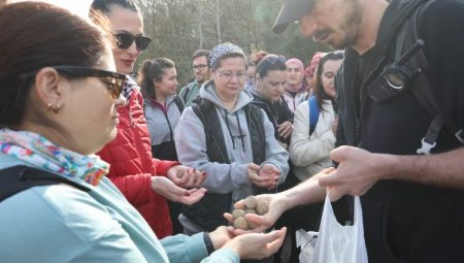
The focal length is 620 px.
**how far behind the red jacket at pixel x=137, y=165, depth-wise, is the woman wearing eyeglasses at pixel x=228, y=142? No need to be exact.**
0.4 m

**What's the depth to the beige jacket at pixel x=312, y=144? No need to be exact.**
2.6 m

**Identify the one closer to the camera: the grey hoodie at pixel x=234, y=146 or pixel x=175, y=103.**
The grey hoodie at pixel x=234, y=146

**Depth to pixel x=55, y=212, please. No need to be exact.**
1.3 m

